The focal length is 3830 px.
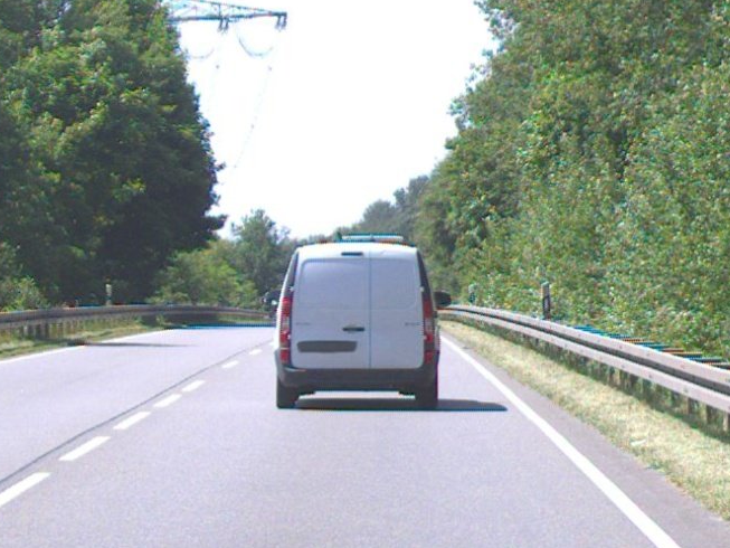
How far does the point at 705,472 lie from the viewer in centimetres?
2727

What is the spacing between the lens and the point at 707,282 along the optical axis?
169 ft

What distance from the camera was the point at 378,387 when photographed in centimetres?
4020

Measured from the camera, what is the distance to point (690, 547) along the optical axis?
20.4m
